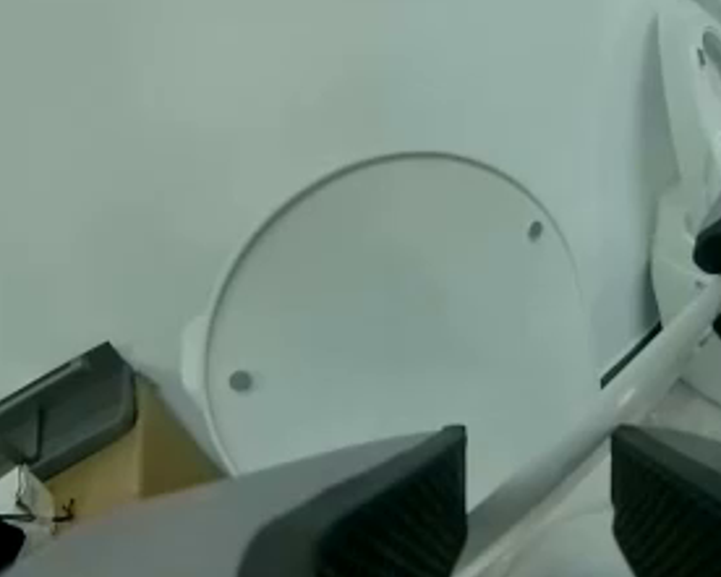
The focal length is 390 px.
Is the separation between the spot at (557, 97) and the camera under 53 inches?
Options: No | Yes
Yes

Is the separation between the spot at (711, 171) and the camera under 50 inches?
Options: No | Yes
Yes

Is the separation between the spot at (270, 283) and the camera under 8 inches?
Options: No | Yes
No

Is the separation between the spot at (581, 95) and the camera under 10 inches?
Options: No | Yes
No

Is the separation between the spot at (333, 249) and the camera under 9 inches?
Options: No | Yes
No

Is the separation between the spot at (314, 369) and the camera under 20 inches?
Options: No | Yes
Yes

